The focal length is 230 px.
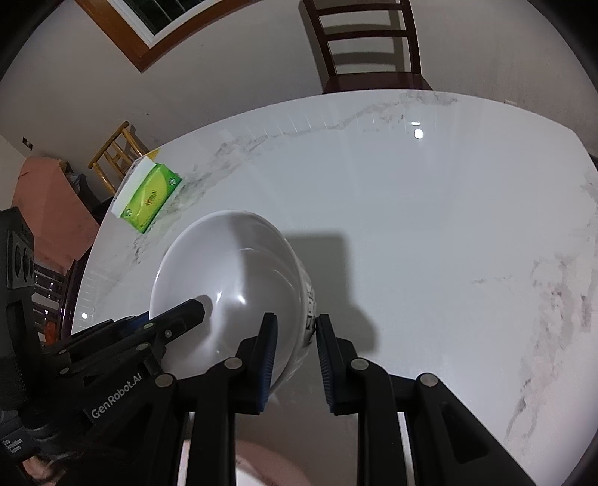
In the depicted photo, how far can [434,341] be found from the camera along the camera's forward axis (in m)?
0.165

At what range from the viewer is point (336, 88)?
1.999ft

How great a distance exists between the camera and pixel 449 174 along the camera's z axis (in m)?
0.215

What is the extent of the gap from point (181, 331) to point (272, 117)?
40.3 centimetres

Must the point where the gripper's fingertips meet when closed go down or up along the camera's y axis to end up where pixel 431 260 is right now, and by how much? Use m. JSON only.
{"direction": "up", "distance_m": 0.034}

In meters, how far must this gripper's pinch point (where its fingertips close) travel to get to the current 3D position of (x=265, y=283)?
0.046

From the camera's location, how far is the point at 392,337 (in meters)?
0.181

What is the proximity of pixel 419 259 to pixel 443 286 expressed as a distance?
3.6 cm

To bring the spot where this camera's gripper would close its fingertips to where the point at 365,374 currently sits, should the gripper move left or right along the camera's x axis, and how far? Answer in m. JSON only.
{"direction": "right", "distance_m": 0.023}

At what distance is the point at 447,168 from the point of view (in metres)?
0.218

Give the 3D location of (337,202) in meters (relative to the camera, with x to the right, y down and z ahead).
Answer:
(0.048, -0.064, 0.253)

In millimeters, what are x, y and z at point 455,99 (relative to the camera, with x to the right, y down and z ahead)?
(278, -276, 252)

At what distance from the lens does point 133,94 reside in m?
0.776

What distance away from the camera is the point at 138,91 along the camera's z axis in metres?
0.766

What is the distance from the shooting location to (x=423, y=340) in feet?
0.556

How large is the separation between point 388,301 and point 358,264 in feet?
0.151

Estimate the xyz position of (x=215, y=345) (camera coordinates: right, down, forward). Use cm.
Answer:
(-6.1, 6.7, 16.0)

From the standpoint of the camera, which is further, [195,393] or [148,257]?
[148,257]

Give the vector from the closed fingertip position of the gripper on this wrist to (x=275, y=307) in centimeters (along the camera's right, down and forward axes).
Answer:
(-1.5, -0.2, 3.0)

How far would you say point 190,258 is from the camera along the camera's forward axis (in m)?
0.153

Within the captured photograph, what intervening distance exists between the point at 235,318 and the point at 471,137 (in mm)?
372

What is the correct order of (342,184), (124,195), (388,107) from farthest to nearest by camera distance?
1. (124,195)
2. (388,107)
3. (342,184)

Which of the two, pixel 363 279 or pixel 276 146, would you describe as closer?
pixel 363 279

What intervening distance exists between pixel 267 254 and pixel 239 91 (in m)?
1.058

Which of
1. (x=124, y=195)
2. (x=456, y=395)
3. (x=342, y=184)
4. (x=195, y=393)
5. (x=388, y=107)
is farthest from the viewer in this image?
(x=124, y=195)

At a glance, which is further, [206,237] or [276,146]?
[276,146]

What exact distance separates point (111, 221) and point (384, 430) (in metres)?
0.741
